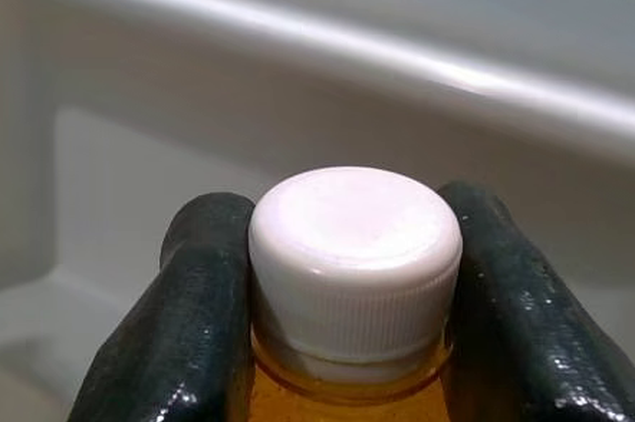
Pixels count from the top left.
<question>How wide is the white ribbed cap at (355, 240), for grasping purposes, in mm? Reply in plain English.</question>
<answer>From the image, the width of the white ribbed cap at (355, 240) is estimated at 25 mm.</answer>
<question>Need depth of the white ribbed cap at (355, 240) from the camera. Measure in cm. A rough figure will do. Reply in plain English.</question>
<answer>The white ribbed cap at (355, 240) appears at a camera distance of 7 cm.</answer>
